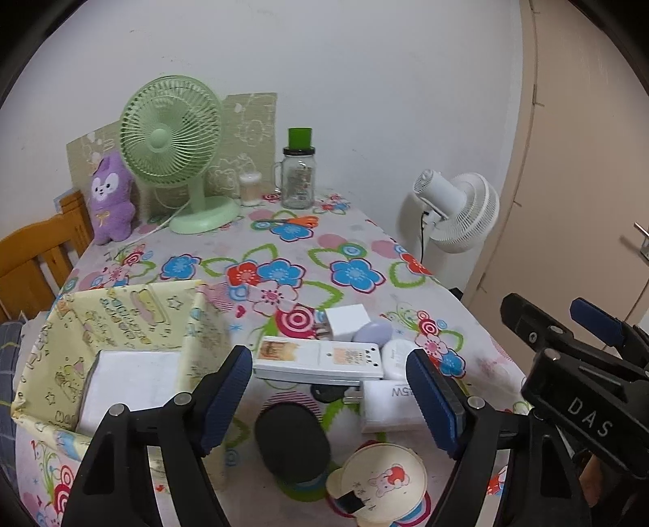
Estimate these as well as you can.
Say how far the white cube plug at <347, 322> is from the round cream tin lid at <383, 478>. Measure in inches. 6.4 inches.
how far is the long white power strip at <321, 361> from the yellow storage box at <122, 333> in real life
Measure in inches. 8.5 inches.
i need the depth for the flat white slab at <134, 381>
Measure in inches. 7.4 inches.
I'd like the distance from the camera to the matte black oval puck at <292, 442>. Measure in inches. 6.5 inches.
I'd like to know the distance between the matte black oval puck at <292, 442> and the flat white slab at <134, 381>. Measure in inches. 7.0 inches.
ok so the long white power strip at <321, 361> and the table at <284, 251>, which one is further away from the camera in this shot The table.
